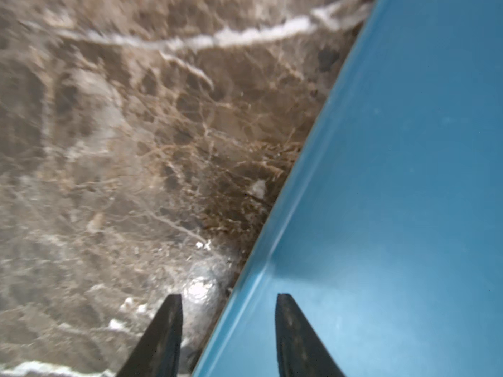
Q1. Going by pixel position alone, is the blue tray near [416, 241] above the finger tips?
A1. Yes.

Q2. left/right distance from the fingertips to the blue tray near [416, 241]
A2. Just about 0.078 m right.

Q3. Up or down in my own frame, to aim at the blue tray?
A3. Go up.

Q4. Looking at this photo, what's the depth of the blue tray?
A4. Looks like 0.099 m.

